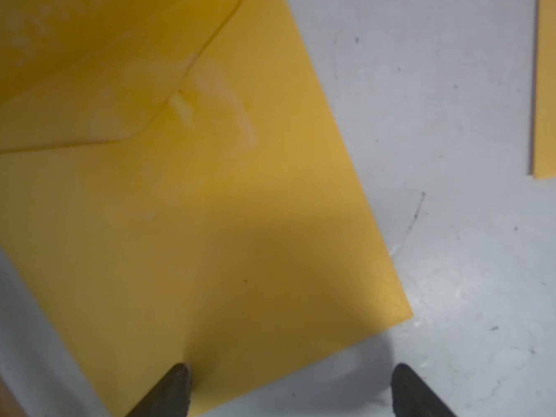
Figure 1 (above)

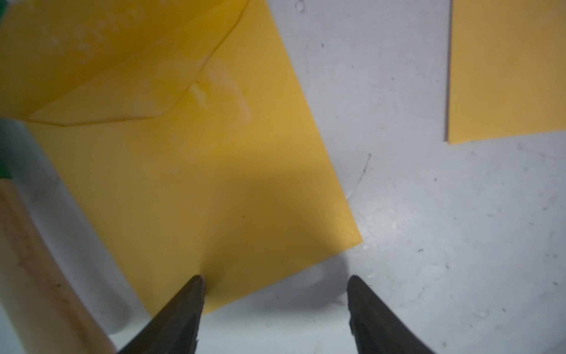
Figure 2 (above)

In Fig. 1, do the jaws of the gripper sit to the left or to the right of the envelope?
right
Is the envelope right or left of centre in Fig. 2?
left
